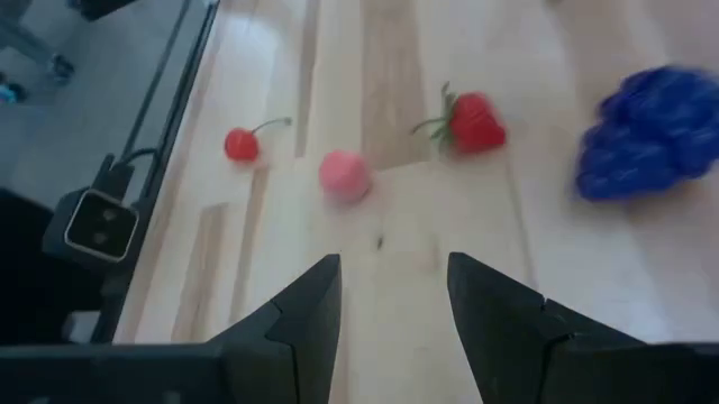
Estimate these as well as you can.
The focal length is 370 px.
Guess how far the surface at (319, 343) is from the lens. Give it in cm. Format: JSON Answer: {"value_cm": 7.7}
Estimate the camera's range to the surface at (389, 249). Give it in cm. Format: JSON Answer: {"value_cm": 20.7}
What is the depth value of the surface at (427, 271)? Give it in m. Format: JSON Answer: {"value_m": 0.194}
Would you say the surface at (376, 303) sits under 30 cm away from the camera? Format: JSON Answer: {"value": true}
